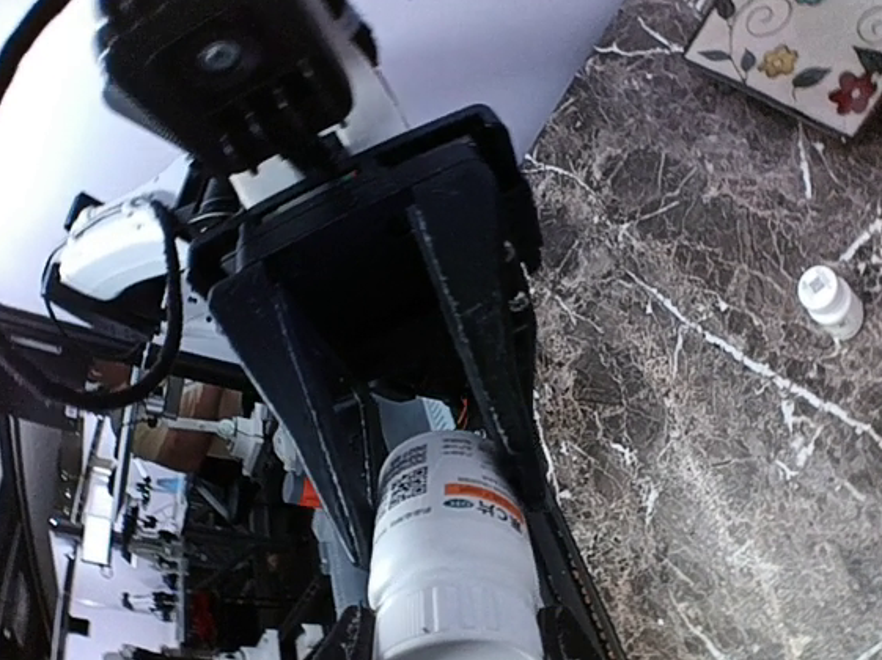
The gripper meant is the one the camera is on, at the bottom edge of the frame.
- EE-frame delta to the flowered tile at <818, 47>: 27.0 centimeters to the right; 16.9 centimeters up; 30.3 centimeters forward
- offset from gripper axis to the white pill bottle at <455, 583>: 0.0 centimeters to the left; 1.7 centimeters up
